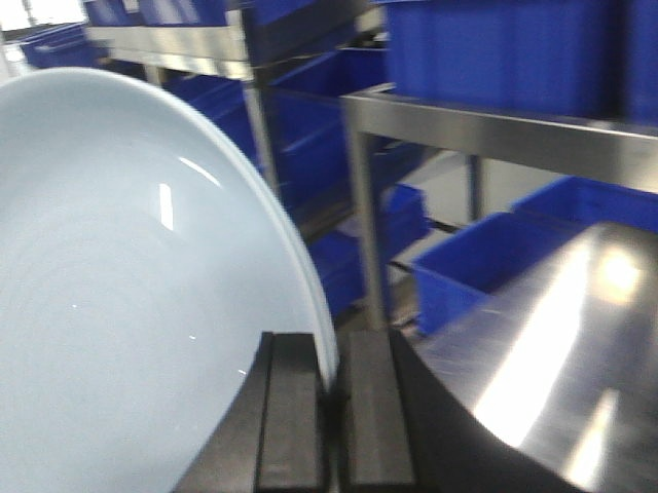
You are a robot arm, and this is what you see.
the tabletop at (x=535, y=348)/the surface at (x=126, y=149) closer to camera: The surface at (x=126, y=149).
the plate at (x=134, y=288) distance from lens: 15.9 centimetres.
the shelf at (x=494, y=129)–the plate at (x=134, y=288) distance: 61.5 centimetres.
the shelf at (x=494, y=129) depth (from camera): 68.5 centimetres.
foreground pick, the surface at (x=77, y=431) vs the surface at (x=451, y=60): The surface at (x=77, y=431).
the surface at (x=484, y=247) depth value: 136.3 centimetres.
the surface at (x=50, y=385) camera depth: 16.7 centimetres.
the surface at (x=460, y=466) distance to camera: 6.8 centimetres.
